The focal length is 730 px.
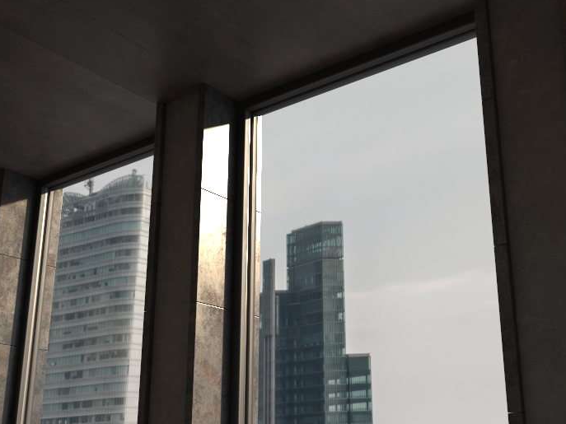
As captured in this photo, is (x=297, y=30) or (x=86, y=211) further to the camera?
(x=86, y=211)

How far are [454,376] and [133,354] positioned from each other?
2020 mm

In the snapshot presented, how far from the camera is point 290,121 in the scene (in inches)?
154

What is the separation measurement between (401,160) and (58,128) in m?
2.24

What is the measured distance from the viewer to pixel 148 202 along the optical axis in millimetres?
4472

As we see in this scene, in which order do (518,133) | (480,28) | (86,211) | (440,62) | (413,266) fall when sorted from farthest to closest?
(86,211) > (440,62) > (413,266) > (480,28) > (518,133)

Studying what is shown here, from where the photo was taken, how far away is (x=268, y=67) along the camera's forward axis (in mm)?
3810

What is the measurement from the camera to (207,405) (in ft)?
11.4

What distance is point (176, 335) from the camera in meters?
3.62

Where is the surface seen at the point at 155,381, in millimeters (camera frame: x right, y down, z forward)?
(-641, 852, 3630)

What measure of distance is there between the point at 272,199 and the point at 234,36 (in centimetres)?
85

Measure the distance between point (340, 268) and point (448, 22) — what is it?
4.08 feet

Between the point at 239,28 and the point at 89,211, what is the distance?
76.2 inches

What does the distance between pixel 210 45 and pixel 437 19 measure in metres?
1.09

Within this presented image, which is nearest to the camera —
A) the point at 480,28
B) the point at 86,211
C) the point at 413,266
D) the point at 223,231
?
the point at 480,28

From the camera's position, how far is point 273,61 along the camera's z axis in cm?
375

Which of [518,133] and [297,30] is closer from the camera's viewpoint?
[518,133]

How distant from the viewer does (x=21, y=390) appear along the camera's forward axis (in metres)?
4.74

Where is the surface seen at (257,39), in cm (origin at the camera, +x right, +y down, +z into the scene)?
(-12, -83, 356)

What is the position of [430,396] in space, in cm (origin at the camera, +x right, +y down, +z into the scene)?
(61, 77, 297)

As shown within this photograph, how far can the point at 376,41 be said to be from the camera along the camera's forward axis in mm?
3571

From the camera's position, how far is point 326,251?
3.52 m
